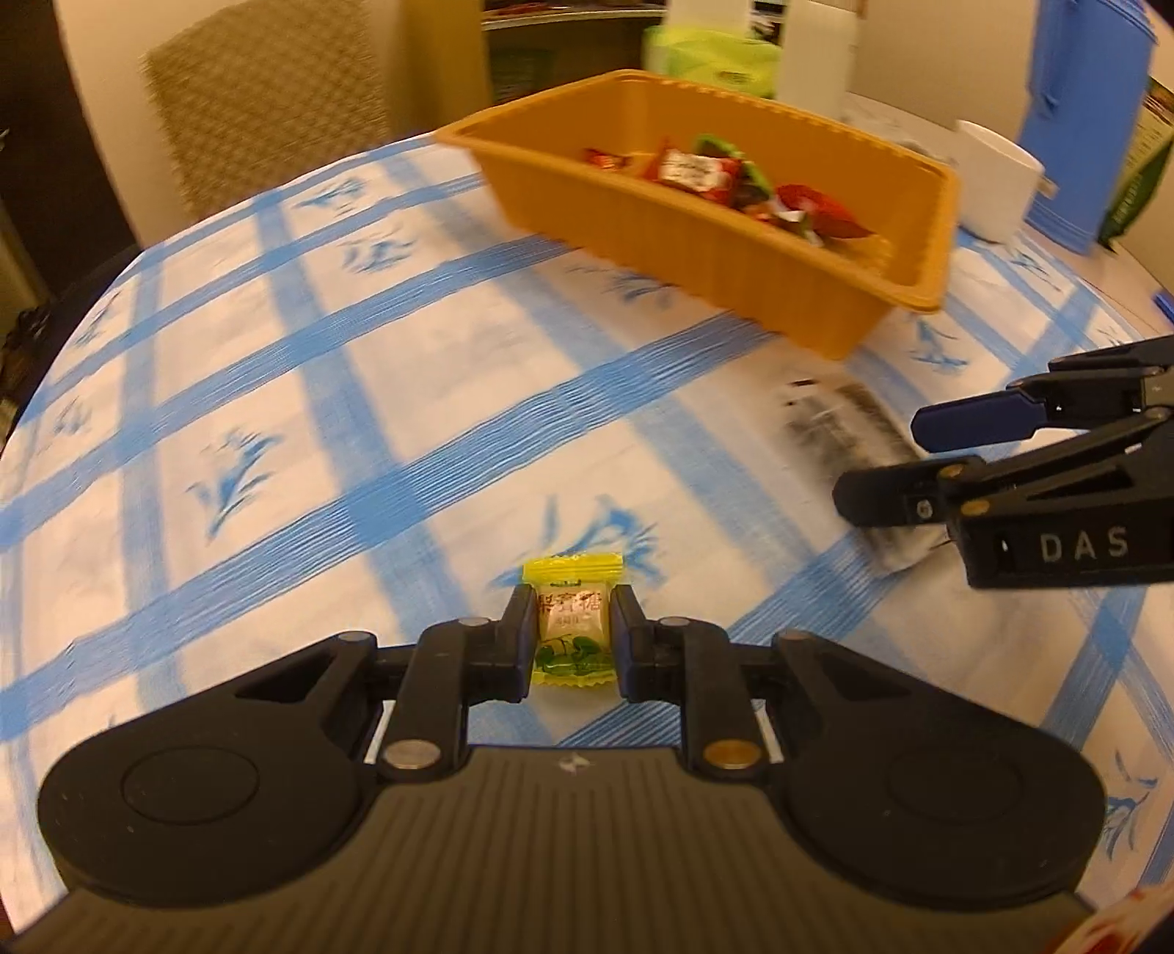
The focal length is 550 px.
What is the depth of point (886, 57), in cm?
85.8
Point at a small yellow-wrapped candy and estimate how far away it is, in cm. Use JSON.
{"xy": [572, 630], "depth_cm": 14.1}
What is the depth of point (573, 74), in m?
1.15
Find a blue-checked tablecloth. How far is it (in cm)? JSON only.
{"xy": [411, 411], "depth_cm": 23.0}
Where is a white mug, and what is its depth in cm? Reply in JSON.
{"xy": [1000, 177], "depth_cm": 28.6}
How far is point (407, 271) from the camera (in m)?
0.29
